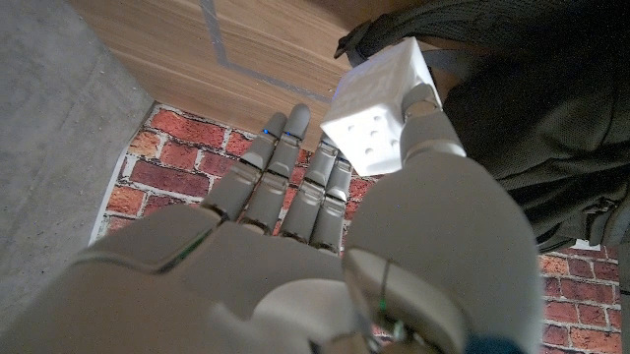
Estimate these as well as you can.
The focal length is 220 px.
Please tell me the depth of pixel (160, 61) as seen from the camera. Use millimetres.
399 millimetres.
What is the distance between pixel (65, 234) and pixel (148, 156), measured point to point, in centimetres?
21 centimetres.
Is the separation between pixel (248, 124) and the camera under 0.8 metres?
Yes.
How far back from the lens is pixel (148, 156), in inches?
21 inches.
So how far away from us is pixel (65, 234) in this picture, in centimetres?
43 centimetres.
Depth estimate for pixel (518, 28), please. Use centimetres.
20 centimetres.
